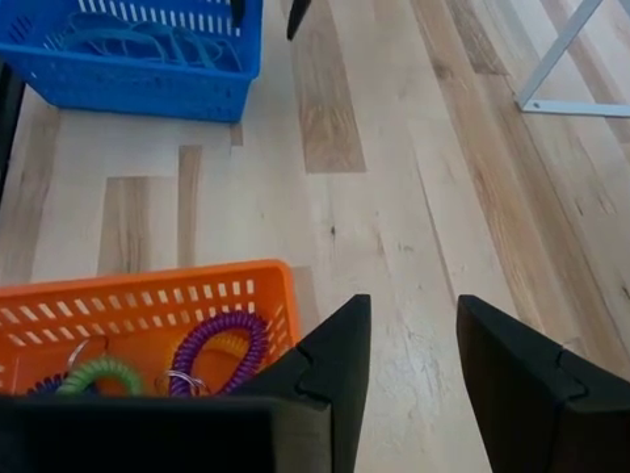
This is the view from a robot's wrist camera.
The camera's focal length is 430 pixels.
Swinging the camera right or left would put the blue basket at <87, 80> closer to the centre of view. Which is it?
left

With the camera held level facing north, which way from centre lies the blue basket at <87, 80>, east or west?
west

After a quarter turn to the left, which edge would the orange basket at <22, 326> be closer to, the top or bottom?
bottom

